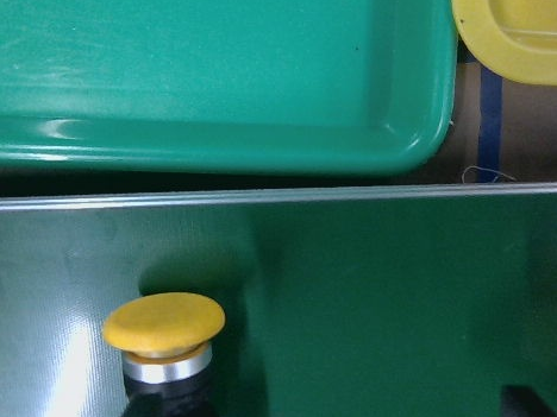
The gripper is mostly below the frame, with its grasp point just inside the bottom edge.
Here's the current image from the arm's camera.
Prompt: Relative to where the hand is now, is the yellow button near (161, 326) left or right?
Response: Left.

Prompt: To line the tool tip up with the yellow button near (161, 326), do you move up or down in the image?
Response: Up.

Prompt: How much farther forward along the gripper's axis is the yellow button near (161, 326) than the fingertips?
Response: 0.6 inches.

